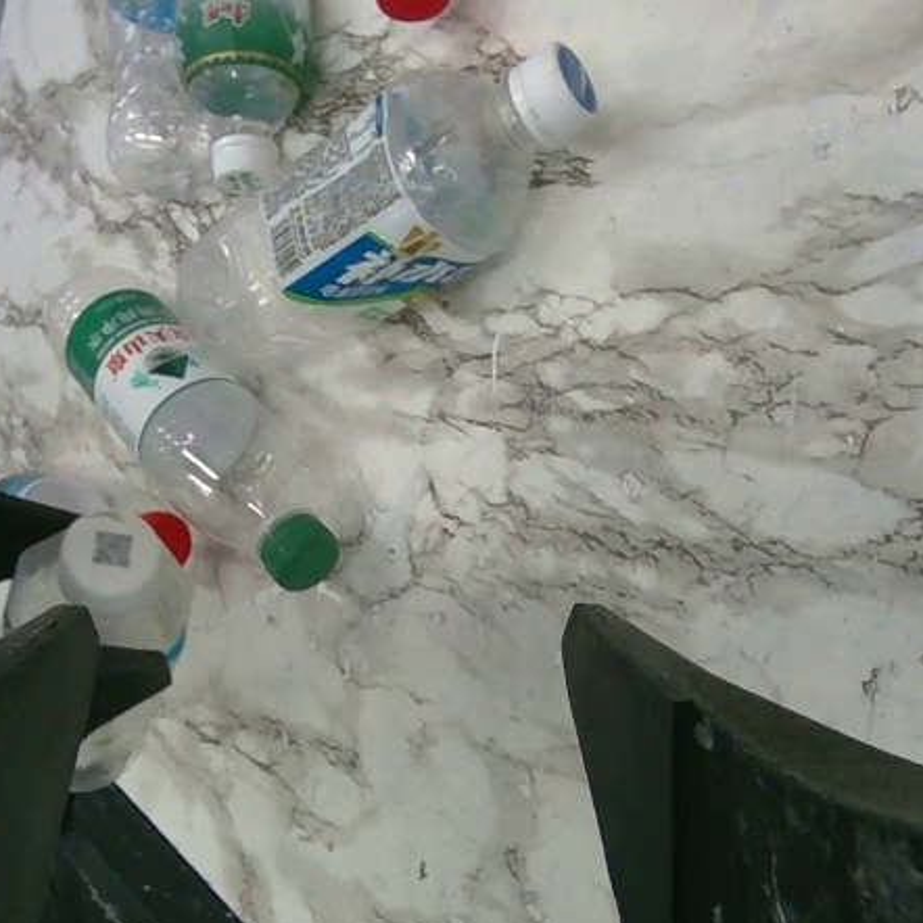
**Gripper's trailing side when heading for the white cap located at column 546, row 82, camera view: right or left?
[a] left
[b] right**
[a]

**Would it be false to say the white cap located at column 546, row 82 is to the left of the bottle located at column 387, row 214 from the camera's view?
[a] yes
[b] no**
[a]

